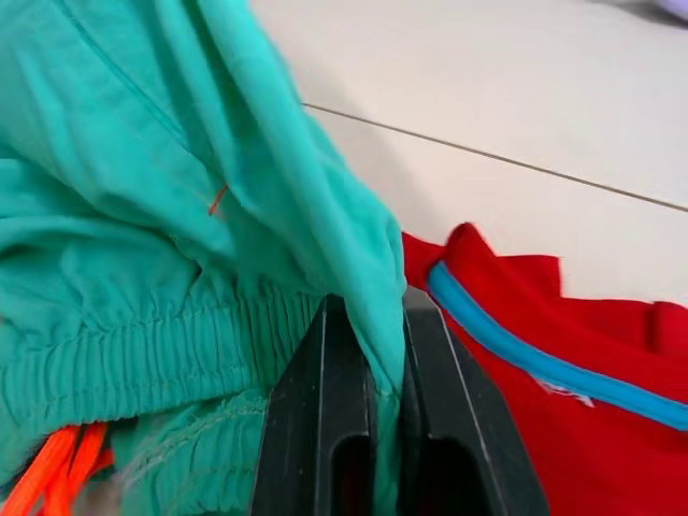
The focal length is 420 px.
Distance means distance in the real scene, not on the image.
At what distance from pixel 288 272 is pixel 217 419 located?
3.5 cm

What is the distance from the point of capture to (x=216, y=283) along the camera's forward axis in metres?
0.103

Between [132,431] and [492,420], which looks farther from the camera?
[132,431]

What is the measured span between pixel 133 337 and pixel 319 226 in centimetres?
5.8

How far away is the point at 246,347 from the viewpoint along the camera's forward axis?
9.8 cm

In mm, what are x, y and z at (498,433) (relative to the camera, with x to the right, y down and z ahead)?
(21, 24, 57)

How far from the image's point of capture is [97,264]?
0.343ft

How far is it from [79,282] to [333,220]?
2.85 inches

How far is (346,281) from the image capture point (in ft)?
0.224

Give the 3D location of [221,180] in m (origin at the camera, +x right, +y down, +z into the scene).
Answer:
(-0.028, -0.018, 0.098)

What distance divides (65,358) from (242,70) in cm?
7.7

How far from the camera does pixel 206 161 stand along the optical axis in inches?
3.87

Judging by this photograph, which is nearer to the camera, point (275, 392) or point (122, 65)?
point (275, 392)

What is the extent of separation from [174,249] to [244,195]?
0.089ft

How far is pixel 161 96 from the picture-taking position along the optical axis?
99 mm

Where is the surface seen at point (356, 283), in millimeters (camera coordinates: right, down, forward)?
(2, 4, 67)

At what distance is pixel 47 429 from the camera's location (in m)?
0.094

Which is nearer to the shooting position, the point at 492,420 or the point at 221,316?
the point at 492,420

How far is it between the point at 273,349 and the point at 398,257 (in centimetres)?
3.9

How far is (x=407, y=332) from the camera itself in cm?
6.9

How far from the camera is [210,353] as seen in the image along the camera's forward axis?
0.320 ft
